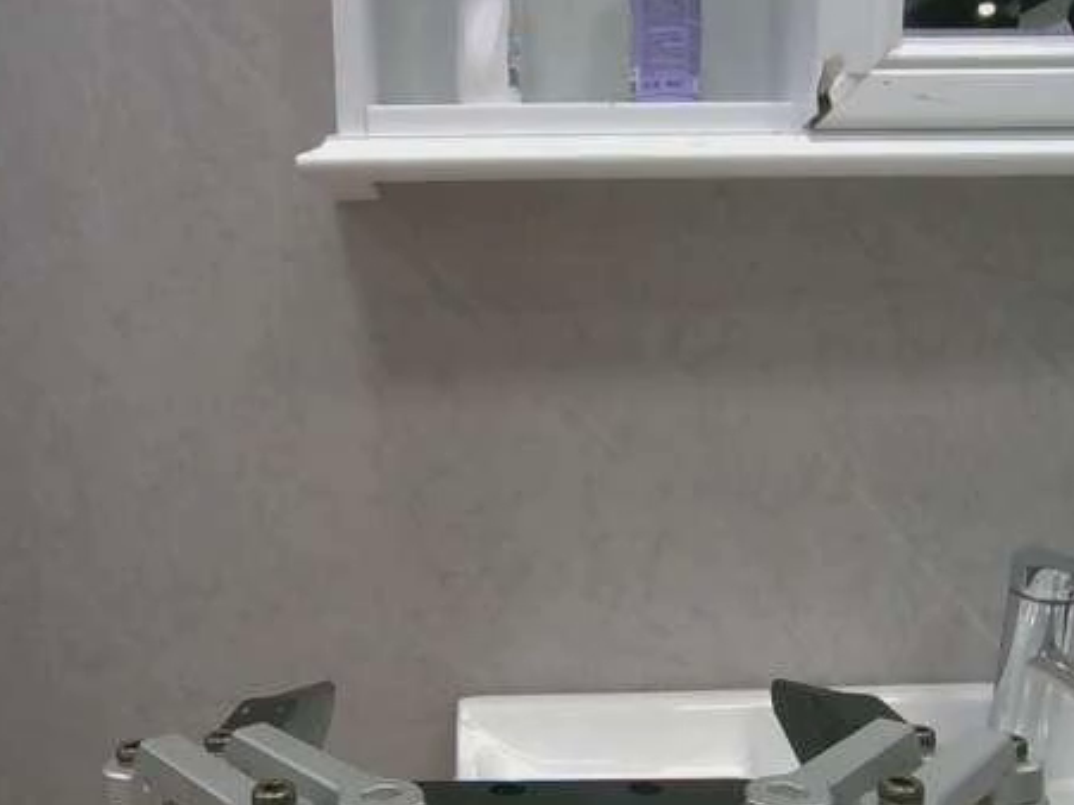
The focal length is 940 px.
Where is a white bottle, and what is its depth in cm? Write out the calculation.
Location: (489, 48)
Edge pixels: (458, 1), (518, 0)
Span in the image = √((518 - 458)² + (1 - 0)²) = 60 px
Actual span ≈ 3.6 cm
Distance from the camera = focal length × actual span / span in the image = 940 × 3.6 / 60 = 56.4 cm
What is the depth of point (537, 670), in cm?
71.8
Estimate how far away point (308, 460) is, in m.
0.688
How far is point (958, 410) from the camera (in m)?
0.685
